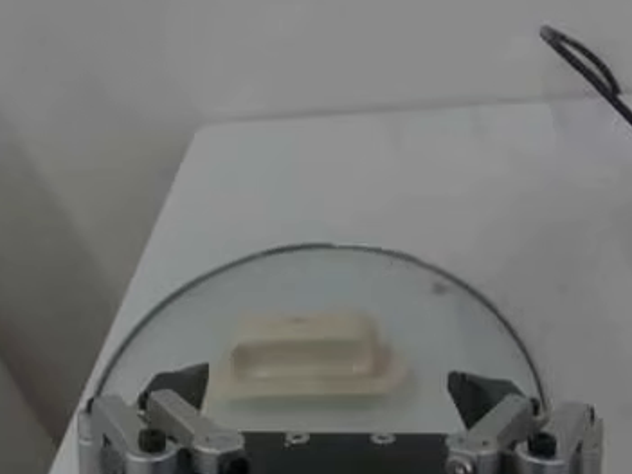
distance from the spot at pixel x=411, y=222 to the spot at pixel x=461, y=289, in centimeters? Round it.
8
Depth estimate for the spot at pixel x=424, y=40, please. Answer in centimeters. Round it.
58
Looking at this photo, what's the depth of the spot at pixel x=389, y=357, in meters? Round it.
0.34
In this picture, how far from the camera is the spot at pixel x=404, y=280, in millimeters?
429
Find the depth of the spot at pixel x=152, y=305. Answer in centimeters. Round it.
43
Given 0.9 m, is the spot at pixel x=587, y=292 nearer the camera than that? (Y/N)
Y.
